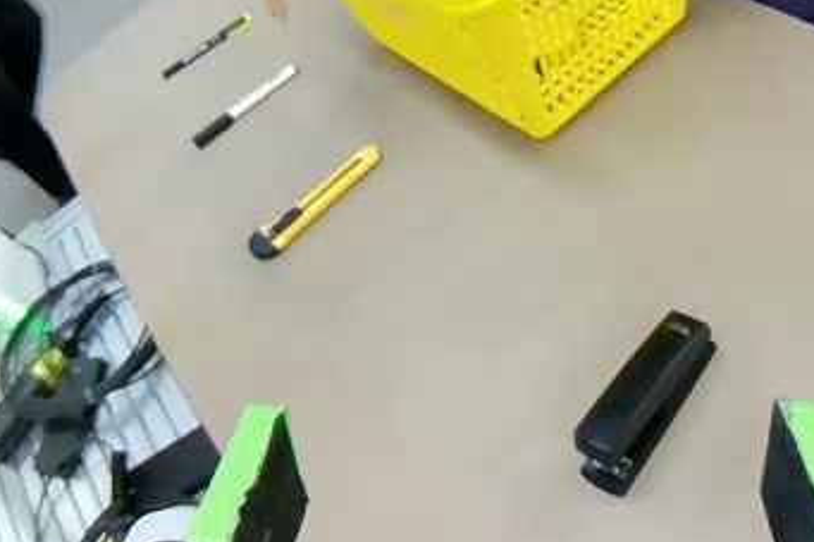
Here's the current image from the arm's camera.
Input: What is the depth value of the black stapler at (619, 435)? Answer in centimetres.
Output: 49
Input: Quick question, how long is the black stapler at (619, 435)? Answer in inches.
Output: 5
